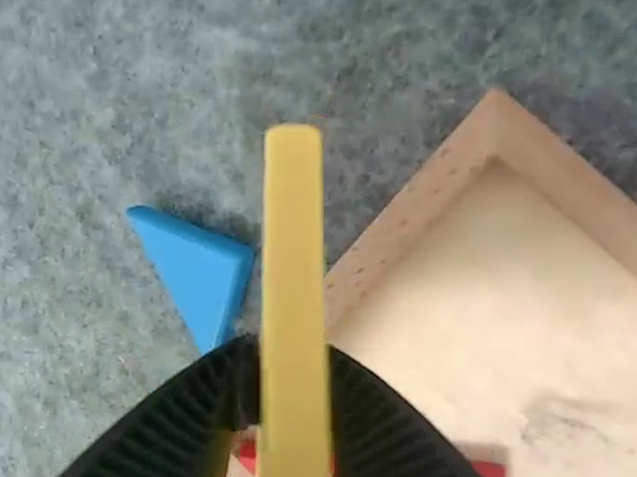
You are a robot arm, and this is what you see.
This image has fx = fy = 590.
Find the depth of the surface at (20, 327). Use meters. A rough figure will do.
0.19 m from the camera.

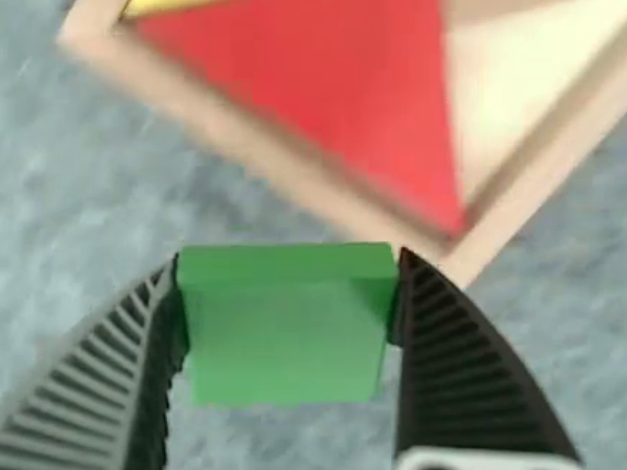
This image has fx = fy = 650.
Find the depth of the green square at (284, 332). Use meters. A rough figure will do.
0.12 m from the camera.

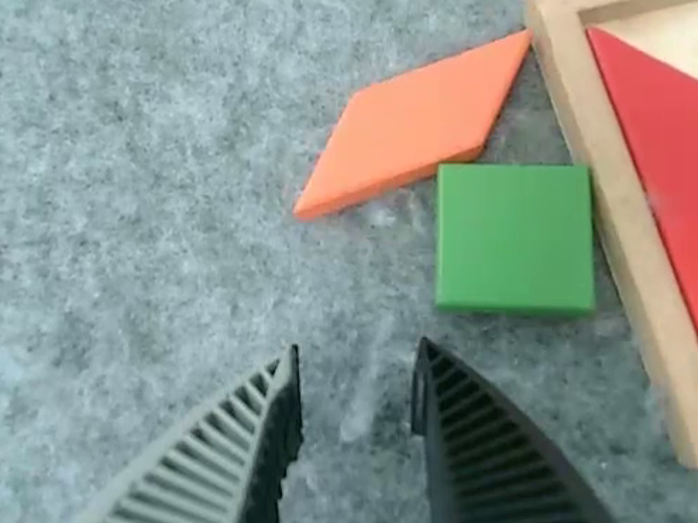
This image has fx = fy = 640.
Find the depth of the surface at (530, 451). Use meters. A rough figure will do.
0.10 m from the camera.

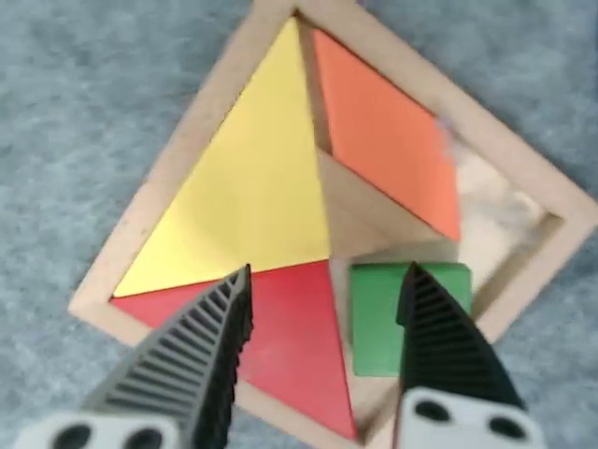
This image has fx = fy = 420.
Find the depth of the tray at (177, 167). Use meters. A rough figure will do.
0.12 m from the camera.

